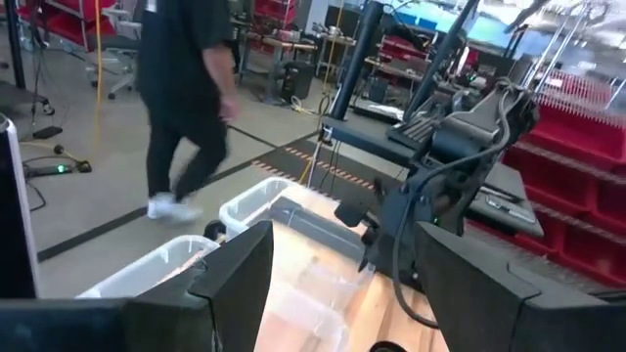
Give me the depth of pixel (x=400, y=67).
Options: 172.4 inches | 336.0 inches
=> 172.4 inches
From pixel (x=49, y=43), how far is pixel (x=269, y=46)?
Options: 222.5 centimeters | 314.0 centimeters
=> 314.0 centimeters
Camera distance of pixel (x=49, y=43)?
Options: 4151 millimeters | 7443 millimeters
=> 4151 millimeters
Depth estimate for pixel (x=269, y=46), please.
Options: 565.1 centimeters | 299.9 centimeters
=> 565.1 centimeters
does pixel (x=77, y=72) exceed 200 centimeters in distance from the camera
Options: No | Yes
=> Yes
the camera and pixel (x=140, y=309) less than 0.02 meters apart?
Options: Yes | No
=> No
